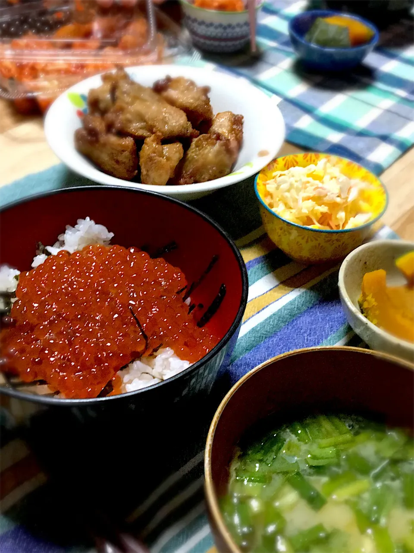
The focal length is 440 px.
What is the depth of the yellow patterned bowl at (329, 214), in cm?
31.1
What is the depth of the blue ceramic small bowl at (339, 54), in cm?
53.4
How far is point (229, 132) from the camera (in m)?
0.370
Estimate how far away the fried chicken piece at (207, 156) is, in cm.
34.1
